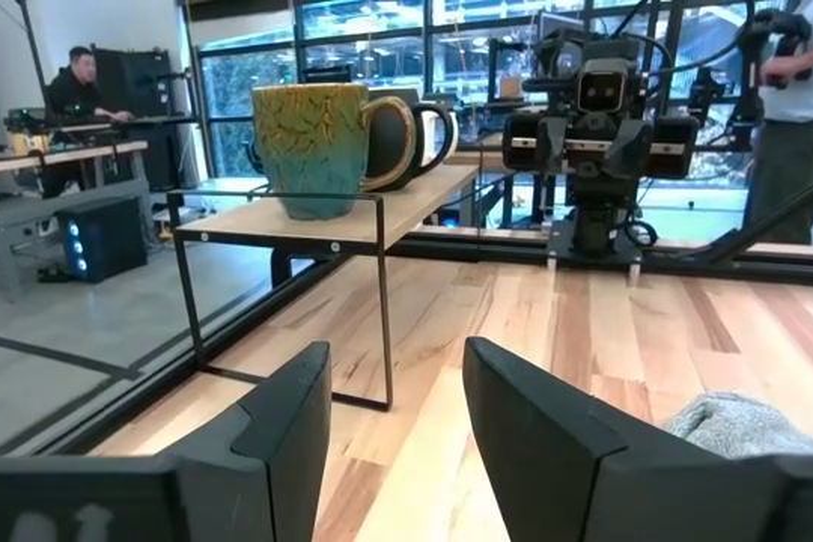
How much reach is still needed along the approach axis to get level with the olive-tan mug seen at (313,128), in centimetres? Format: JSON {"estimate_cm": 30.9}
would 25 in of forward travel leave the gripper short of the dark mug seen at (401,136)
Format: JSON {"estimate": false}
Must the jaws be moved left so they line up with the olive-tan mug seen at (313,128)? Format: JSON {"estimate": true}
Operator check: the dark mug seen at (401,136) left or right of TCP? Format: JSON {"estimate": "right"}
